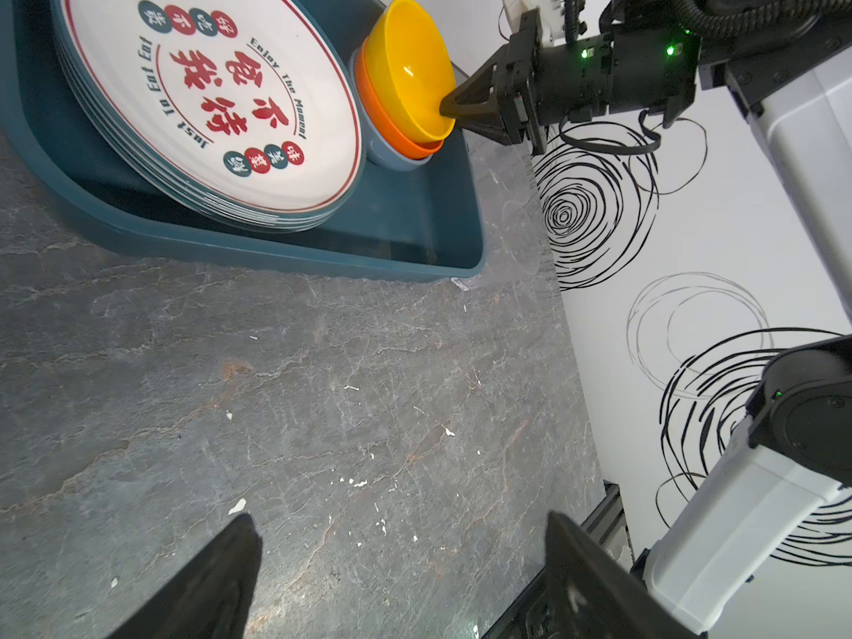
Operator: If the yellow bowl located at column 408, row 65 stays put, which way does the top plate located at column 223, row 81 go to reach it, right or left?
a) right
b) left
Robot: a
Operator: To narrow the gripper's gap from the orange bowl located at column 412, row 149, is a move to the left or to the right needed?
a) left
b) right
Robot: b
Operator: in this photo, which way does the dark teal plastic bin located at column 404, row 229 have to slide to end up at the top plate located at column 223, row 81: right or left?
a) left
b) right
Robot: a
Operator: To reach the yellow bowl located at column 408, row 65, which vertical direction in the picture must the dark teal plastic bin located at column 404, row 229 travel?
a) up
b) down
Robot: a
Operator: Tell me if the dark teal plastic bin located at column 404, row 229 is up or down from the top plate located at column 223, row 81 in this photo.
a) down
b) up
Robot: a
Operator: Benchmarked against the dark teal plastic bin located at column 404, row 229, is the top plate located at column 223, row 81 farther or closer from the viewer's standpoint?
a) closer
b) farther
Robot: a
